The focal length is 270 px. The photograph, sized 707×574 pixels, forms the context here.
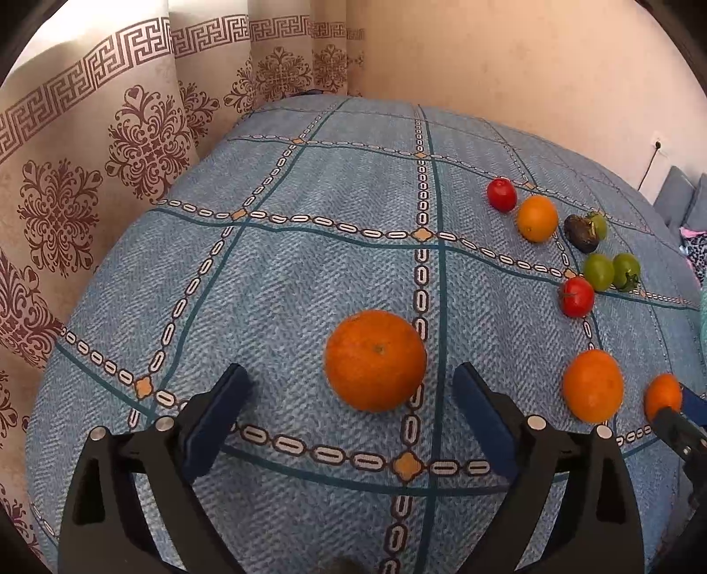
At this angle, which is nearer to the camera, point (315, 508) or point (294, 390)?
point (315, 508)

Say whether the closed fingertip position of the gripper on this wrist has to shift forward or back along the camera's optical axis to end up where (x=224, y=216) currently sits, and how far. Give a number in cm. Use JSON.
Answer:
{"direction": "forward", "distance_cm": 4.2}

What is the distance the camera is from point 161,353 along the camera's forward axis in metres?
0.109

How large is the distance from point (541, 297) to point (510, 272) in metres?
0.027

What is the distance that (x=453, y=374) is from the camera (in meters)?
0.113

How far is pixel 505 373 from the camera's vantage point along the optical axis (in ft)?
0.370

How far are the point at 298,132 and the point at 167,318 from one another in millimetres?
243

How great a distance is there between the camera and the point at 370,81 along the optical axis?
0.853 metres

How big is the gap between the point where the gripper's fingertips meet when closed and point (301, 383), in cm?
3.0

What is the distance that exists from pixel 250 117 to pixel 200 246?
27.7 centimetres

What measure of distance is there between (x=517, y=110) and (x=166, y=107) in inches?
46.85

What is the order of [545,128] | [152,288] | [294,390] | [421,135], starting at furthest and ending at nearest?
[545,128]
[421,135]
[152,288]
[294,390]

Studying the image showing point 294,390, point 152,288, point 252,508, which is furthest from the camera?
point 152,288

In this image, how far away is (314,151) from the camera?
0.770ft

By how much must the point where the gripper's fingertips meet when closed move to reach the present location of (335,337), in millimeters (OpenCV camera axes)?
(-5, -18, -34)

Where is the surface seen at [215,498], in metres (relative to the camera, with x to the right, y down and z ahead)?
(-0.053, 0.082, 0.074)

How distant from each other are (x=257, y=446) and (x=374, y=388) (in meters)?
0.054

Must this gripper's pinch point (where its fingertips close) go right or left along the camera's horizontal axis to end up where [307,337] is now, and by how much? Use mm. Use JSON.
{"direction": "left", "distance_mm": 19}

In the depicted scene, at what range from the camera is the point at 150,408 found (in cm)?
9.2

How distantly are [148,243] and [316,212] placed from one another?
0.123 metres

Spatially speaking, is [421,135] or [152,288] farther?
[421,135]

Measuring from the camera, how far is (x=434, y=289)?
0.140 m

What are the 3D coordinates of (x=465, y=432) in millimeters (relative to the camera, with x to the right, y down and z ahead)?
(49, 60, 97)

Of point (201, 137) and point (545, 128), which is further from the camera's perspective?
point (545, 128)

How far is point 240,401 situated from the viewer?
0.315 ft

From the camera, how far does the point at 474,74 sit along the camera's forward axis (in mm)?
715

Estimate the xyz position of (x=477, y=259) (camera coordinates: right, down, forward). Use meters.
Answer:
(0.079, -0.020, 0.155)
